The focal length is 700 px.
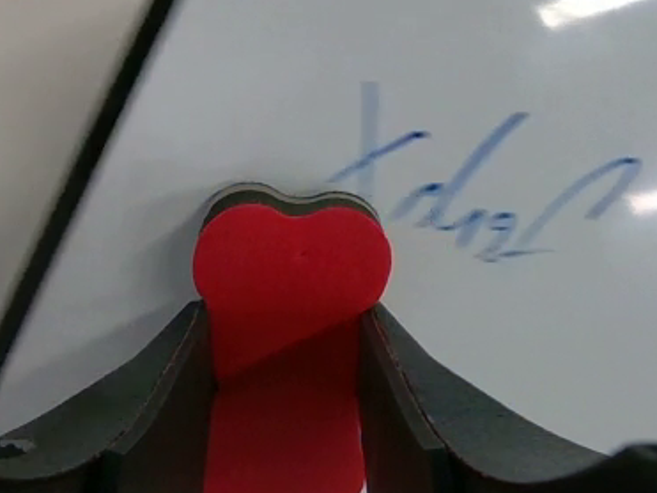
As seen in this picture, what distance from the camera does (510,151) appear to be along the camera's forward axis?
0.15 m

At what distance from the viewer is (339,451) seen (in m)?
0.15

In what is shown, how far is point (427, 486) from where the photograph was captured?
7.2cm

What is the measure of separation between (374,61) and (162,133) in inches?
1.75

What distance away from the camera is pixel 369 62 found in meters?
0.14

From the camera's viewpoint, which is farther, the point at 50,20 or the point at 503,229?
the point at 50,20

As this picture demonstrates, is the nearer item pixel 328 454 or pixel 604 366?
pixel 328 454

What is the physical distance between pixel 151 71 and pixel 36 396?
7.3 cm

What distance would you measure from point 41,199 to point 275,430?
125 millimetres

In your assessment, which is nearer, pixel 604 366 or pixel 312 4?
pixel 312 4

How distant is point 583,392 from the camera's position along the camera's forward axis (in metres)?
0.18

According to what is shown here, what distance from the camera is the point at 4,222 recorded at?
21.6 centimetres

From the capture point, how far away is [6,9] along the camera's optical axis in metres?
0.24

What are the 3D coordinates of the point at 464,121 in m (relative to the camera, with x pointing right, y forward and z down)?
(0.028, 0.146, -0.026)

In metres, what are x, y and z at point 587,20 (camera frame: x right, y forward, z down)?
(0.053, 0.144, -0.046)

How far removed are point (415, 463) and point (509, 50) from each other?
0.311 ft

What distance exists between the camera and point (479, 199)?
0.502ft

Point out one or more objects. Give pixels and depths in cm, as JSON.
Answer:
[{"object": "small red eraser", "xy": [293, 265], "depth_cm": 13.2}]
